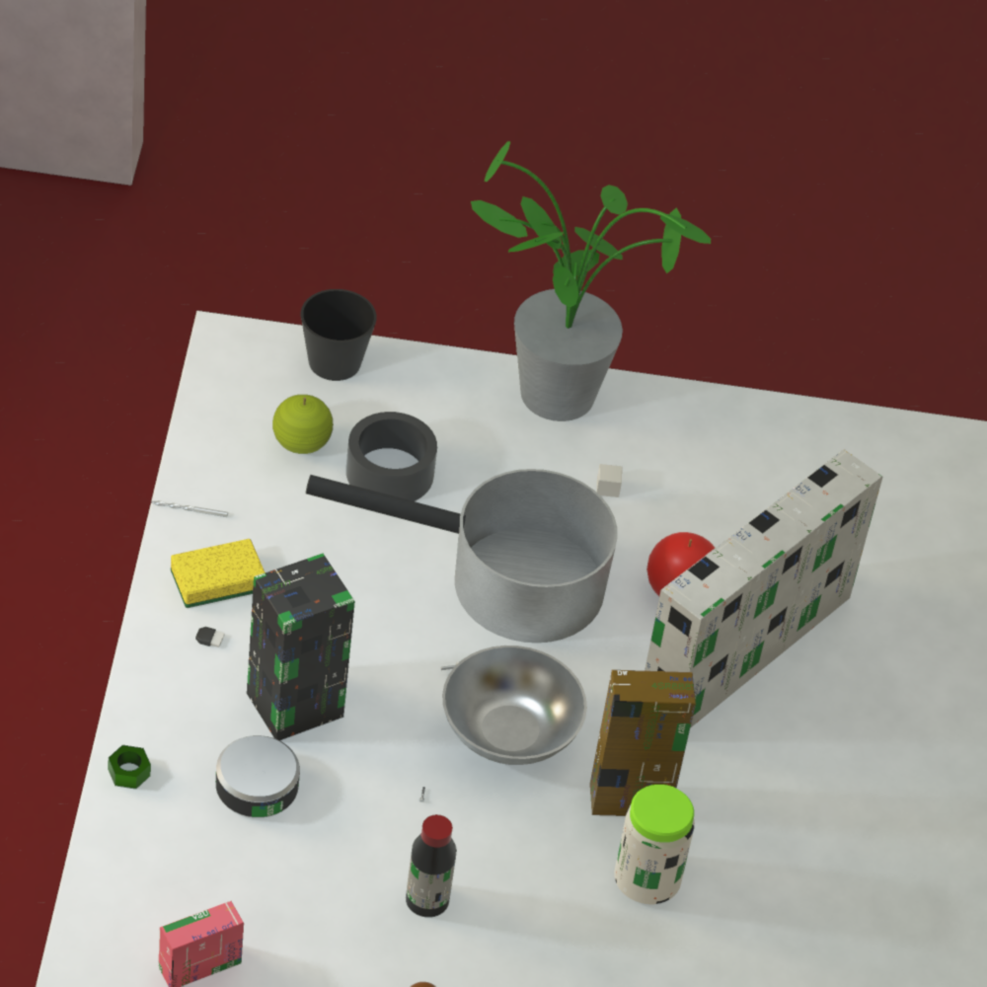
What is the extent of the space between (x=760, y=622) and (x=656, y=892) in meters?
0.328

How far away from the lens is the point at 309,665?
3245 millimetres

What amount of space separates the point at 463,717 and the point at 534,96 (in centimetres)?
201.2

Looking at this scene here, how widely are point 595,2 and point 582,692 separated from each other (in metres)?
2.247

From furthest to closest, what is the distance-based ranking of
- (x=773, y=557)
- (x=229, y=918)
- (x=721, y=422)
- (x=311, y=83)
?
(x=311, y=83)
(x=721, y=422)
(x=773, y=557)
(x=229, y=918)

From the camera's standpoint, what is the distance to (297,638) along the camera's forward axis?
3201 millimetres

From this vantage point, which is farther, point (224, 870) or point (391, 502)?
point (391, 502)

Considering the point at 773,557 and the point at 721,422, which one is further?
the point at 721,422

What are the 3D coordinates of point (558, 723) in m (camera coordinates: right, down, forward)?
(0.068, 0.241, 3.350)

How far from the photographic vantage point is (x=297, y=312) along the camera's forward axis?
4765 mm

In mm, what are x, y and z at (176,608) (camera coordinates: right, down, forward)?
(-339, 123, 3422)

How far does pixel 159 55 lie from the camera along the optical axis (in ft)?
16.838

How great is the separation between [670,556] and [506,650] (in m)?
0.217

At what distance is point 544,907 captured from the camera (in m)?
3.204

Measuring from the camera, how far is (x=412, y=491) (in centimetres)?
354.4

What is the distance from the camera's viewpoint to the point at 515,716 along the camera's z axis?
11.029 ft

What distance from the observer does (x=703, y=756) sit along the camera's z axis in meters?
3.354
